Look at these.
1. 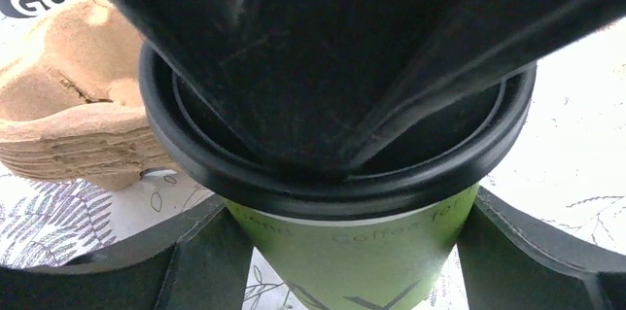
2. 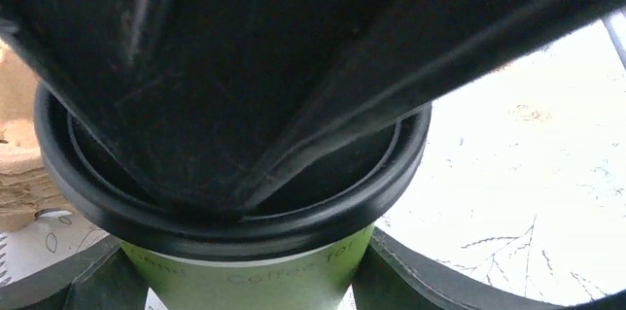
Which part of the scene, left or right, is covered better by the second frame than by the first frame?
right
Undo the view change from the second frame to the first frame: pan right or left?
right
